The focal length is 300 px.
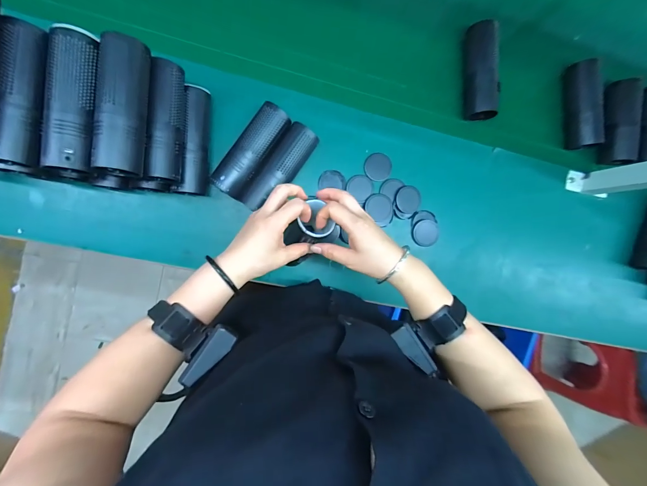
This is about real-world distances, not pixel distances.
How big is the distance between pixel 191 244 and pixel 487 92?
608mm

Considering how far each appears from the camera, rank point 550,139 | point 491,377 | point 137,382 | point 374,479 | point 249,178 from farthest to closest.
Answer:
point 550,139 > point 249,178 > point 491,377 > point 137,382 > point 374,479

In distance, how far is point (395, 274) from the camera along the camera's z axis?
35.8 cm

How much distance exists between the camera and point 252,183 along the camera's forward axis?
491mm

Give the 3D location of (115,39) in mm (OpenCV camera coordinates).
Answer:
(-253, -248, 366)

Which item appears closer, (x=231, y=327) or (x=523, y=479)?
(x=523, y=479)

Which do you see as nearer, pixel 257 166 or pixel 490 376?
pixel 490 376

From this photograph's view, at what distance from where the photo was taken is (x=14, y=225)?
48.8 cm

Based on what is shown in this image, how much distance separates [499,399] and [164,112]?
544mm

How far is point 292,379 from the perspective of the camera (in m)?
0.199

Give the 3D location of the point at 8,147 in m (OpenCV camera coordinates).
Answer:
(-0.375, -0.114, 0.357)

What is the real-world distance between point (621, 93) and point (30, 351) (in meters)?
1.948

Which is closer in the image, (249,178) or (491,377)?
(491,377)

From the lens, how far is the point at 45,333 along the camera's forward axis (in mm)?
1144

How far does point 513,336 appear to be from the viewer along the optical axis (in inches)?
42.38

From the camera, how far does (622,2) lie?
71.3cm

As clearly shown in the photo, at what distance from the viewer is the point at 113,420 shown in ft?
0.922

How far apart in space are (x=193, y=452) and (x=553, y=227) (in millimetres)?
715

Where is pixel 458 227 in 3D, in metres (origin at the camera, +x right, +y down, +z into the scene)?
(0.264, -0.030, 0.586)

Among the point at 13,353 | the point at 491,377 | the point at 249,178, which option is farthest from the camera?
the point at 13,353

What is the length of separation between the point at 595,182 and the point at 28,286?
69.52 inches

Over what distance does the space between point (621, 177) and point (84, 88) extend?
0.877m

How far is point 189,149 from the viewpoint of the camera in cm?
46.9
